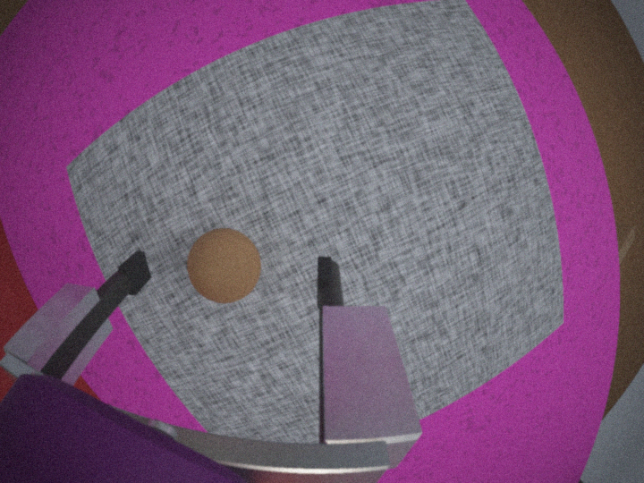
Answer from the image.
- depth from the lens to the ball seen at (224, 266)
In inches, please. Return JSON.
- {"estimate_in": 5.0}
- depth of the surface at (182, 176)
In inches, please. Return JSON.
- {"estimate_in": 6.2}
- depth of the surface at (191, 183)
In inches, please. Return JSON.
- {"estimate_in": 6.3}
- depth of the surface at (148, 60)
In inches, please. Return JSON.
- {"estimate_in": 5.6}
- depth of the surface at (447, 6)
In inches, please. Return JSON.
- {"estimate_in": 5.8}
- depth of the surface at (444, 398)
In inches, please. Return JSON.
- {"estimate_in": 7.9}
